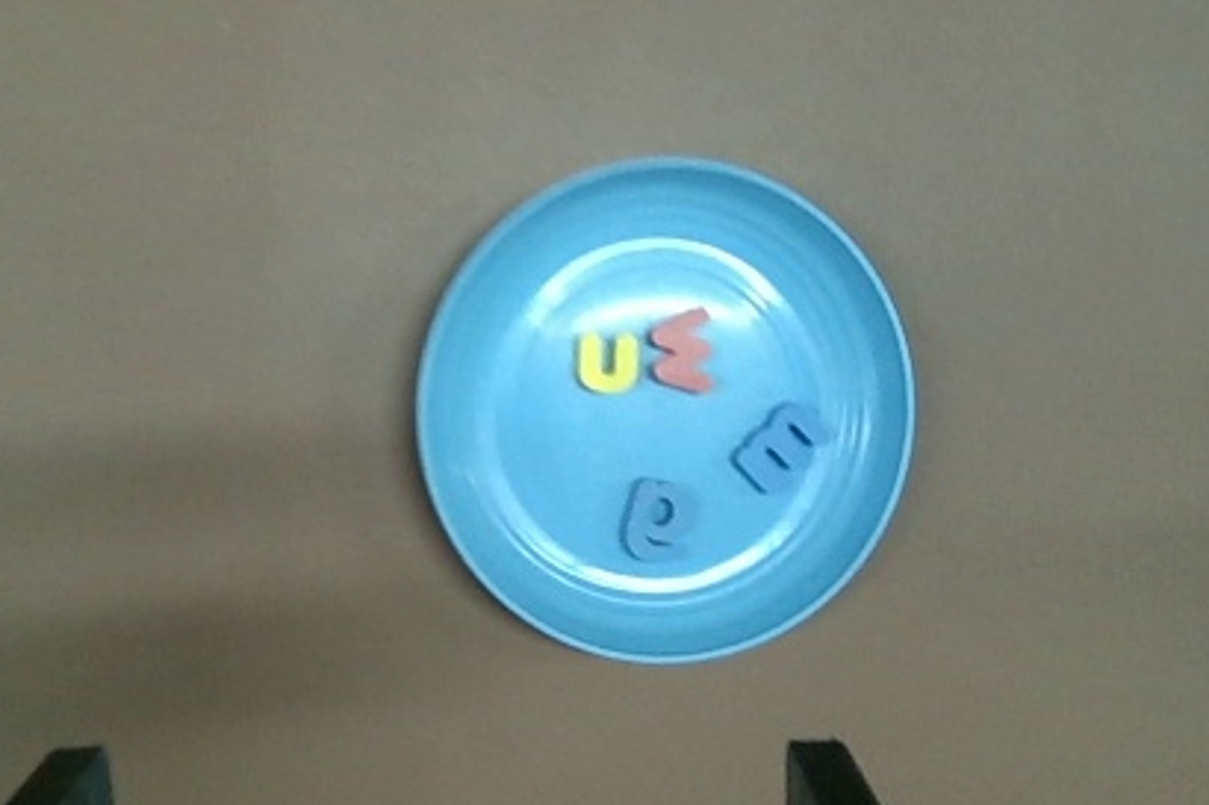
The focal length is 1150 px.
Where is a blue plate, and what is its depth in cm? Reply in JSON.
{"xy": [670, 375], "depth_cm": 46.1}
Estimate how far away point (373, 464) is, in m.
0.460
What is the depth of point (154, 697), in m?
0.453
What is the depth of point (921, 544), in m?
0.484
